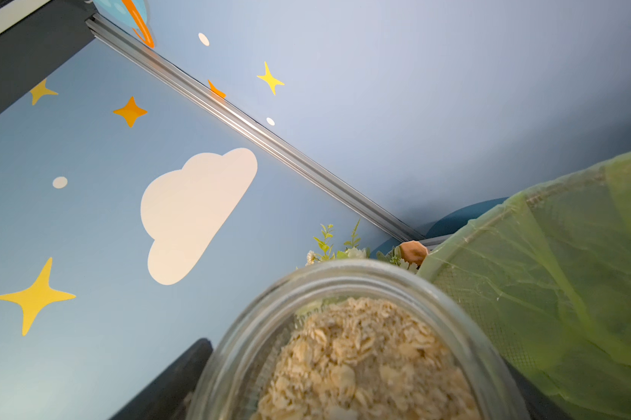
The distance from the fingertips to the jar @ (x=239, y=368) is 0.035 meters.
